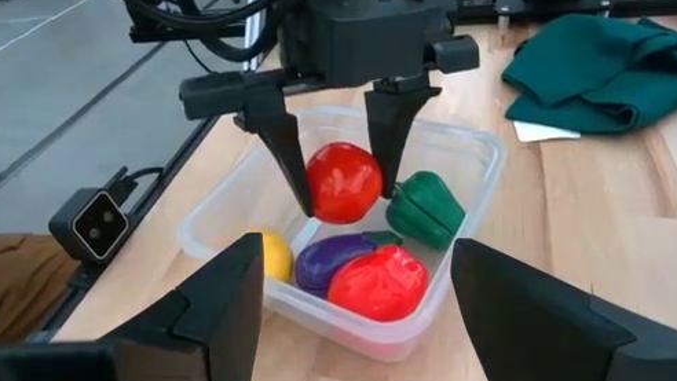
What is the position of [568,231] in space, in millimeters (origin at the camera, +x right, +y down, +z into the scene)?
(161, 29, 323)

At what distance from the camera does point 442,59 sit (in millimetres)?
269

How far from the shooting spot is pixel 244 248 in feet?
0.314

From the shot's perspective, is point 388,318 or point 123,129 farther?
point 123,129

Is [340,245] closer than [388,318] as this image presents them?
No

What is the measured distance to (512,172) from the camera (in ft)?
1.227

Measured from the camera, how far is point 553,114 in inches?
16.30

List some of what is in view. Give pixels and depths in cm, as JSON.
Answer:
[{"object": "red round fruit", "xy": [344, 183], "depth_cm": 28.5}]

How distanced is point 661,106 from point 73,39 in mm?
3706

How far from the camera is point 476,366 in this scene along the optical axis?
261 mm

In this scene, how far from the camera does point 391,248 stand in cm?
26.1

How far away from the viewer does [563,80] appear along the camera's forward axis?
0.436 meters

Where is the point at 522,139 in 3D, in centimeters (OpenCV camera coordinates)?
(16.1, -4.5, 40.2)

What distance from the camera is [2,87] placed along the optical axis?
270.3cm

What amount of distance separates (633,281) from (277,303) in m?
0.220

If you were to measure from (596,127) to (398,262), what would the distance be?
25.1 centimetres

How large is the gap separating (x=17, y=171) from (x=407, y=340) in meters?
2.298

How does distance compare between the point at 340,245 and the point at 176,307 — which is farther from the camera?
the point at 340,245
